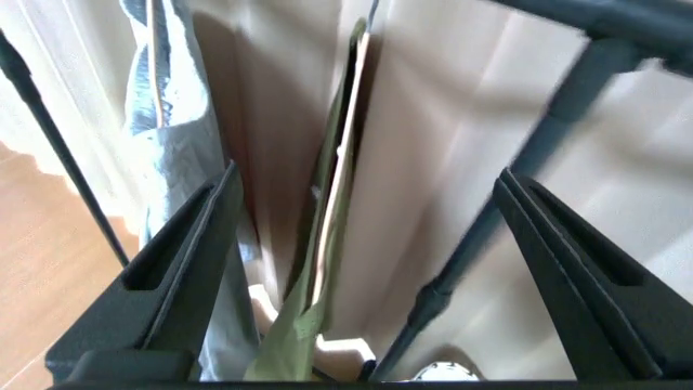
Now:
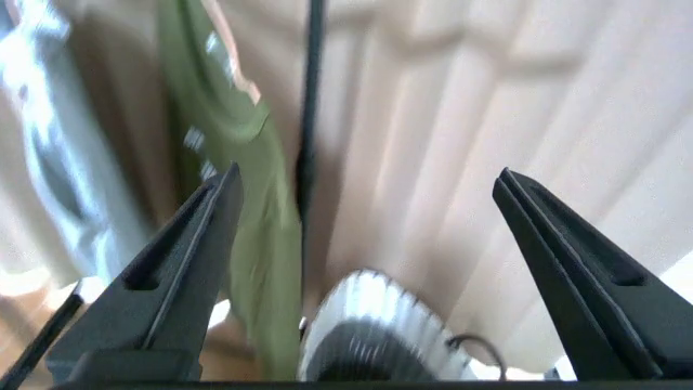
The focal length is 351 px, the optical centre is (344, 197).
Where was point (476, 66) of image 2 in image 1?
out of view
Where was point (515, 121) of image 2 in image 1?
out of view
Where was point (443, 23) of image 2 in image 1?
out of view
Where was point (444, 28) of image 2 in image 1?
out of view
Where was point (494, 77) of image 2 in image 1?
out of view
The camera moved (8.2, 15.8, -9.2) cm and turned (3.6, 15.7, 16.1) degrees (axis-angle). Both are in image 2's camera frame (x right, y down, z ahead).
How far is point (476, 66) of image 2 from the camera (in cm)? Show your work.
In image 1: out of view, so can't triangulate
Estimated depth ≈ 56.4 cm
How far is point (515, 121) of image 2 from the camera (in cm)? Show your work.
In image 1: out of view, so can't triangulate
Estimated depth ≈ 63.0 cm
